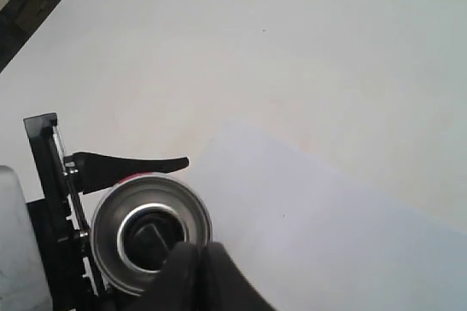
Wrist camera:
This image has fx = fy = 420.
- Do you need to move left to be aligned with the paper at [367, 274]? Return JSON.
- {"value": false}
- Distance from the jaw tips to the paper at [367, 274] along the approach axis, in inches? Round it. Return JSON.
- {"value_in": 5}
